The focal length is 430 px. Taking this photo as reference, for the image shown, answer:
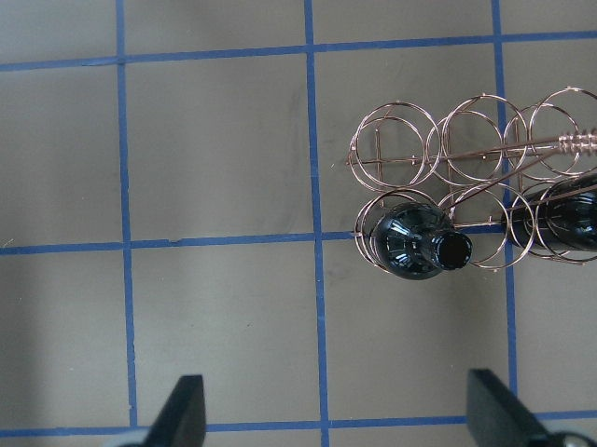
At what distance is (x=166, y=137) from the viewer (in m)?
0.552

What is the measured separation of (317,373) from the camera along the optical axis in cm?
54.8

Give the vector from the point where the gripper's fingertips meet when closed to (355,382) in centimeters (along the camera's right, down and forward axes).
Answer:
(5.5, 14.6, 38.7)

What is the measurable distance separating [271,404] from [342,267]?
7.76 inches

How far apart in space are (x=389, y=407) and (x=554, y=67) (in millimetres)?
478

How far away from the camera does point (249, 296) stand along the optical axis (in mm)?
550

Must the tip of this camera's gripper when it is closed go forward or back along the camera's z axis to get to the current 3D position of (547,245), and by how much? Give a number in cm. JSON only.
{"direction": "forward", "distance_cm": 27.4}

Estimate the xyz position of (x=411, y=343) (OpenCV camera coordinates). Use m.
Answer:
(0.136, 0.155, 0.545)

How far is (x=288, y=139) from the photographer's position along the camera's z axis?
1.800 ft

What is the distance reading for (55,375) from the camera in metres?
0.556

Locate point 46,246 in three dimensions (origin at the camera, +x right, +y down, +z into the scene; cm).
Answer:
(-33.4, 3.3, 55.6)

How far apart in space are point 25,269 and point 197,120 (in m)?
0.296

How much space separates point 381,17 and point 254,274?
365 millimetres

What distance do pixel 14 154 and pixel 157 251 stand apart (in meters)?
0.227

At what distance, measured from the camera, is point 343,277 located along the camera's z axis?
21.55 inches

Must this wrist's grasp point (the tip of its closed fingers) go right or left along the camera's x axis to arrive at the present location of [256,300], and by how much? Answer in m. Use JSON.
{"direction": "left", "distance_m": 0.071}

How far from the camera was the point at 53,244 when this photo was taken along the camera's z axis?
0.556 metres

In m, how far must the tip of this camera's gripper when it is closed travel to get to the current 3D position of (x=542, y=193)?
0.379

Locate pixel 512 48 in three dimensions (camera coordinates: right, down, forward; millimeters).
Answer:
(263, -217, 542)

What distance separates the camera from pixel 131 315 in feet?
1.817

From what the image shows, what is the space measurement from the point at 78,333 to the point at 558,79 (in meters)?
0.693

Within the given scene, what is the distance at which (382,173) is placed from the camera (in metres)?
0.547
